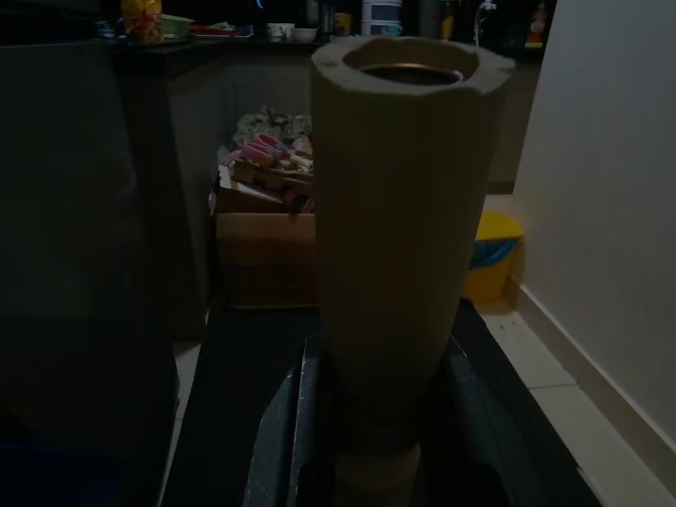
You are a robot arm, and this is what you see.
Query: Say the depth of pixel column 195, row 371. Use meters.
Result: That's 1.125 m.
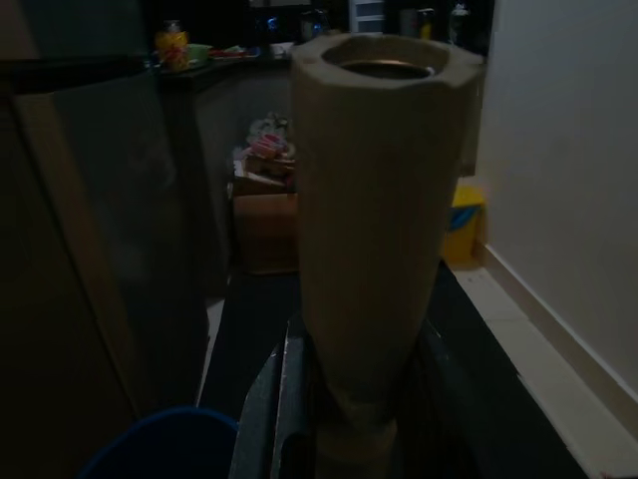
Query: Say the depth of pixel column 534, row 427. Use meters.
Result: That's 0.945 m.
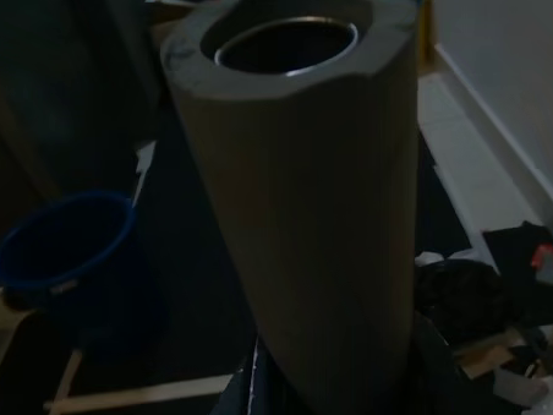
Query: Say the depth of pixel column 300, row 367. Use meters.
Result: That's 0.071 m.
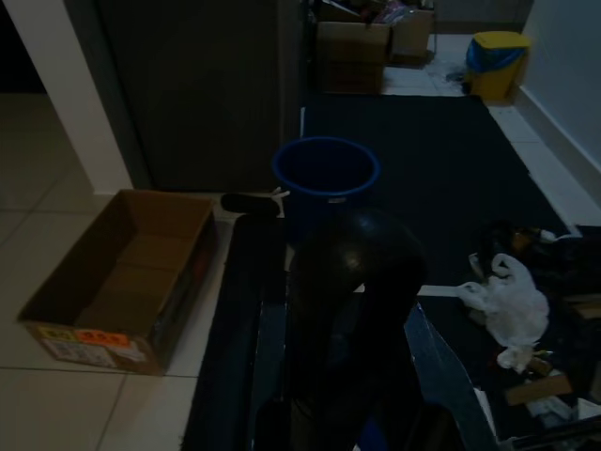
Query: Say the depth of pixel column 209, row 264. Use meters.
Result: That's 1.067 m.
